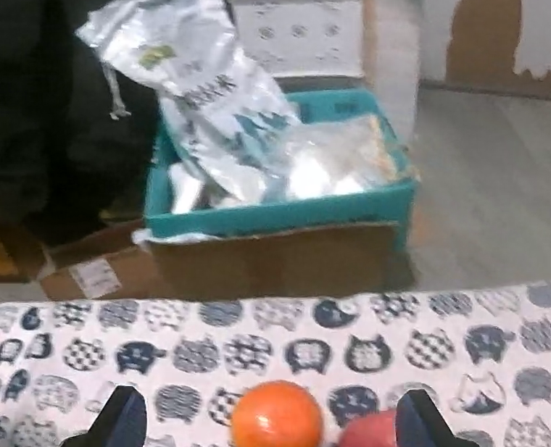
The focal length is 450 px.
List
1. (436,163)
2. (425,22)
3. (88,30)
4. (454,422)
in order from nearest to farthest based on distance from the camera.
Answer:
(454,422) → (88,30) → (436,163) → (425,22)

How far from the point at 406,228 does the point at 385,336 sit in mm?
271

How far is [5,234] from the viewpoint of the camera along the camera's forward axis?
0.883m

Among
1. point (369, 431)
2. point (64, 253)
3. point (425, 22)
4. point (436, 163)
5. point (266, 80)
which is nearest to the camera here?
point (369, 431)

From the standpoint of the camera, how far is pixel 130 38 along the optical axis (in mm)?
522

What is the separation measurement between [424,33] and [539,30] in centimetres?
46.6

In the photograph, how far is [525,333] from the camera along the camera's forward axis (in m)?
0.343

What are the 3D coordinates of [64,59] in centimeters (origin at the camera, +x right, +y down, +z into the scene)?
(-31.4, -25.7, 59.3)

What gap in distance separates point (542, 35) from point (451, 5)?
0.392 m

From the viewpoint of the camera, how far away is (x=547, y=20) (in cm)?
133.4

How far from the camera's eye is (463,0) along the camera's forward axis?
4.429ft

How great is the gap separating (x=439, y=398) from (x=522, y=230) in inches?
32.27

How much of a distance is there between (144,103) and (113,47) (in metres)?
0.113

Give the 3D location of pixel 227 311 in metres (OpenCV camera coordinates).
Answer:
(-0.043, 0.078, 0.390)

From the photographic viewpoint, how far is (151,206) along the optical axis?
0.572 metres

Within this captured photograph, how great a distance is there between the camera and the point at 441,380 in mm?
338

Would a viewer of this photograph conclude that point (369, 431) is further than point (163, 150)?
No

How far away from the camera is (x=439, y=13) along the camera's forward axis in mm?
1396

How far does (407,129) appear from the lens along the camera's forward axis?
1212 millimetres

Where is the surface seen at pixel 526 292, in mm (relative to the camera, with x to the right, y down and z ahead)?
(239, 59, 375)

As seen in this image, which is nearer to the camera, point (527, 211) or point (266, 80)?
point (266, 80)

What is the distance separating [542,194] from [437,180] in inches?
12.36

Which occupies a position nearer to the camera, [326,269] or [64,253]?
[326,269]
